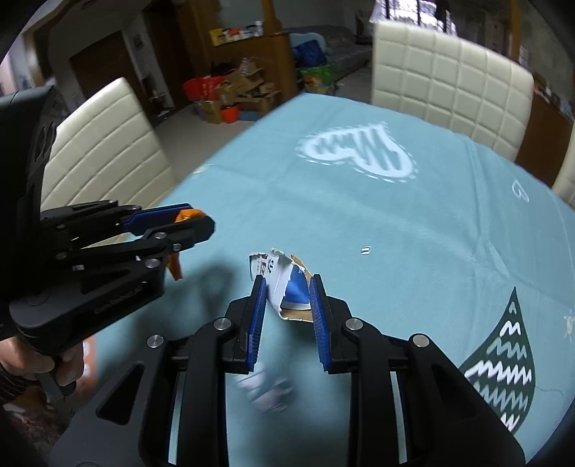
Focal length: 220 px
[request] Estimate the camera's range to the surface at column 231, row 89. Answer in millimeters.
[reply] 1840 mm
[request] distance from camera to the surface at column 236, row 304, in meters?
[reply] 0.094 m
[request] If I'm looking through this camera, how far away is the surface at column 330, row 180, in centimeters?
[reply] 25.5 cm
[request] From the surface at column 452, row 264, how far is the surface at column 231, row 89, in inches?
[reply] 91.1 in
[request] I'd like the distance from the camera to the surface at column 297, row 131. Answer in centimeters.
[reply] 33.6 cm
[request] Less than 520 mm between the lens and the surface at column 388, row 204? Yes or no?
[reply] yes
